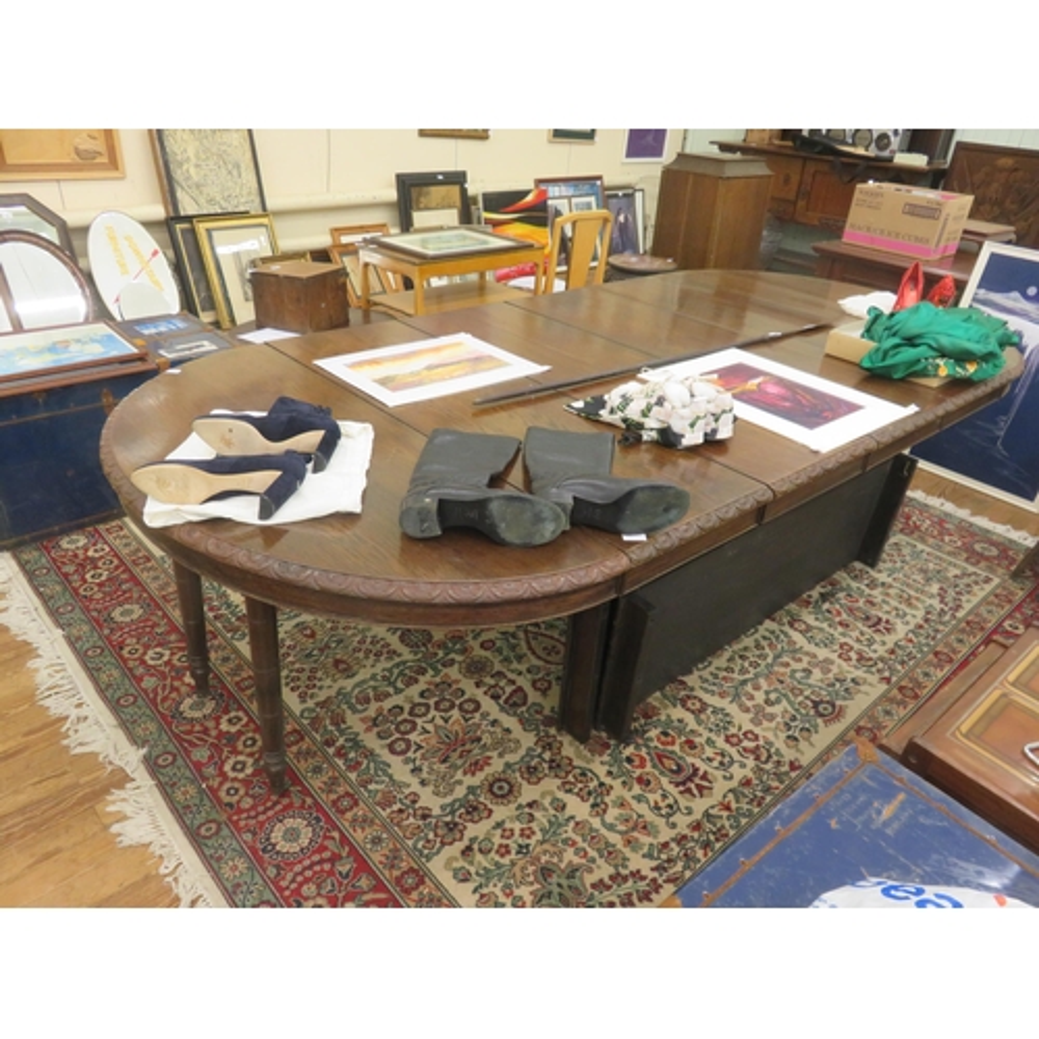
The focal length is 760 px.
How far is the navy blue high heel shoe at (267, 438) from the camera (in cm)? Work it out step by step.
Opposite edges: (195, 419), (336, 446)
Actual span across the view ≈ 24.2 cm
Span in pixels = √((336 - 195)² + (446 - 419)²) = 144 px
Distance from the camera = focal length × actual span / span in pixels = 760 × 24.2 / 144 = 127.7 cm
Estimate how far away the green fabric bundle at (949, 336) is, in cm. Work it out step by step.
Opposite edges: (864, 337), (1020, 341)
Actual span across the view ≈ 38.7 cm
Span in pixels = √((1020 - 864)² + (341 - 337)²) = 156 px
Distance from the camera = focal length × actual span / span in pixels = 760 × 38.7 / 156 = 188.5 cm
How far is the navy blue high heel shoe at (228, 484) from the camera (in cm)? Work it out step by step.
Opposite edges: (131, 478), (306, 476)
Actual span across the view ≈ 26.3 cm
Span in pixels = √((306 - 131)² + (478 - 476)²) = 175 px
Distance from the camera = focal length × actual span / span in pixels = 760 × 26.3 / 175 = 114.2 cm
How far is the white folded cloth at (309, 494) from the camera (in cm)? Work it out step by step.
Opposite edges: (147, 498), (366, 481)
Actual span across the view ≈ 34.6 cm
Span in pixels = √((366 - 147)² + (498 - 481)²) = 220 px
Distance from the camera = focal length × actual span / span in pixels = 760 × 34.6 / 220 = 119.5 cm
